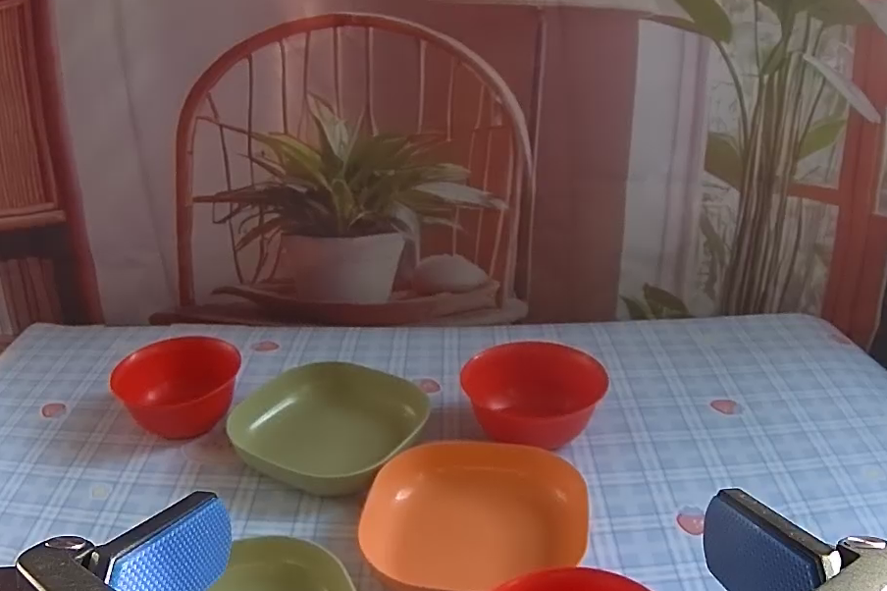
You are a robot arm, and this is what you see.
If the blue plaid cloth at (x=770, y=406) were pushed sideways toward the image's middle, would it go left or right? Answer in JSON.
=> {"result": "left"}
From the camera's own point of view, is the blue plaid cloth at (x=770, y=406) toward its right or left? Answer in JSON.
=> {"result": "right"}
